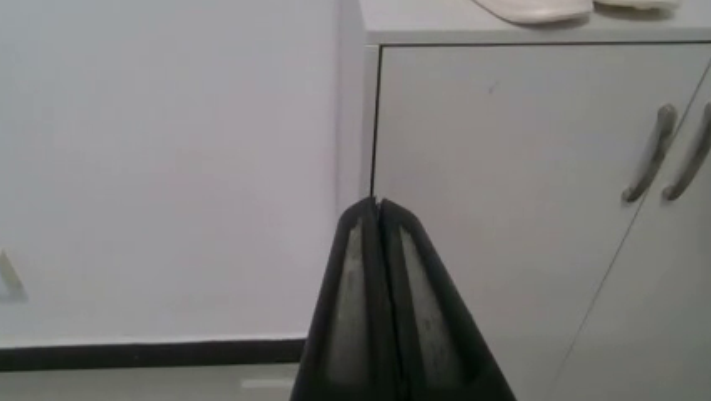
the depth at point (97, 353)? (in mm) Approximately 1026 mm.
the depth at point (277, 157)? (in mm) Approximately 824 mm.
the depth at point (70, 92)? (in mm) Approximately 734 mm.
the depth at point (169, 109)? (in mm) Approximately 765 mm.
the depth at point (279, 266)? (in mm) Approximately 953 mm.
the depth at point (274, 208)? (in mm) Approximately 876 mm.
